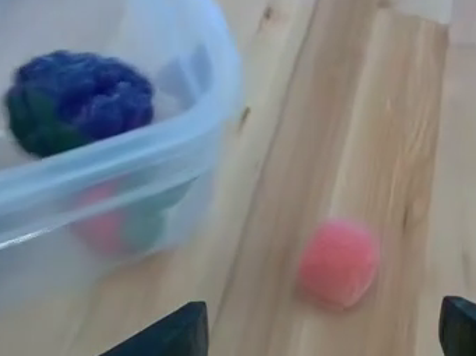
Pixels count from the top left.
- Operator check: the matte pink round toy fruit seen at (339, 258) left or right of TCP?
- Right.
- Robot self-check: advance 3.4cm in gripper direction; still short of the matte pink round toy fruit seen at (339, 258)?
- Yes.
